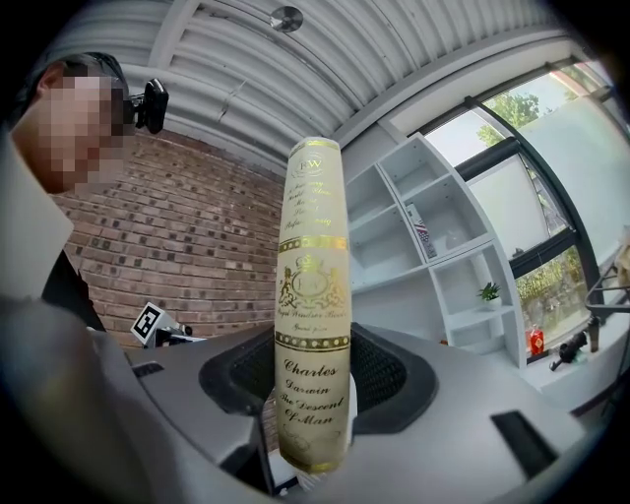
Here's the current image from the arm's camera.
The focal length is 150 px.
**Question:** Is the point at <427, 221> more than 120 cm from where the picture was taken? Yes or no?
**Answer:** no

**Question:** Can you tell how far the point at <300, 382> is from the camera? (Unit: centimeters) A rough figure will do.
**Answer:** about 6 cm

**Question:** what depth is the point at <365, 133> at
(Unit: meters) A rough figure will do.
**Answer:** about 1.27 m

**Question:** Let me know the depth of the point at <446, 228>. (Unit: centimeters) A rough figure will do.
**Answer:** about 65 cm

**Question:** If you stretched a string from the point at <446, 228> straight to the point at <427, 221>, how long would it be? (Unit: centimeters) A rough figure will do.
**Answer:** about 11 cm

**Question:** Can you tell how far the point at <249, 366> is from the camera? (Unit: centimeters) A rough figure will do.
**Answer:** about 6 cm

